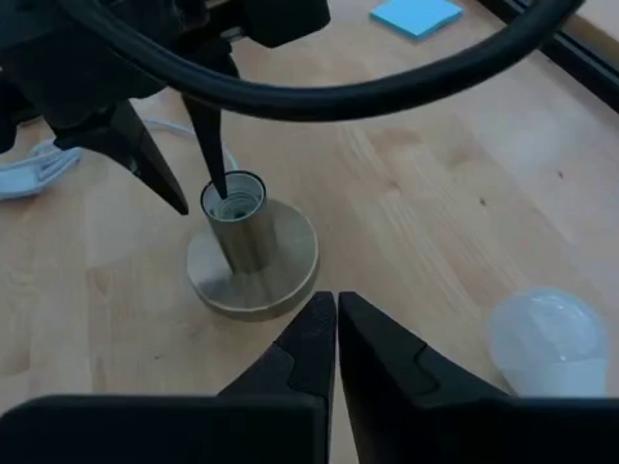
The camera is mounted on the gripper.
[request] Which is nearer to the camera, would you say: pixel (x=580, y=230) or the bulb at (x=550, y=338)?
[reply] The bulb at (x=550, y=338)
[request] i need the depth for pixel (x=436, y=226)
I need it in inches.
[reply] 12.7 in
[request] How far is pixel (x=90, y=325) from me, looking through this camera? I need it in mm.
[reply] 296 mm
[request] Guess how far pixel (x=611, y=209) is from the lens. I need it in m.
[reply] 0.321 m
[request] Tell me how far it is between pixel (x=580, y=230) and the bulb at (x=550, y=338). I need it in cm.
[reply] 9.3 cm
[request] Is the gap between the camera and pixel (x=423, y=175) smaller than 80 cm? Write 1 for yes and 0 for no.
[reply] 1
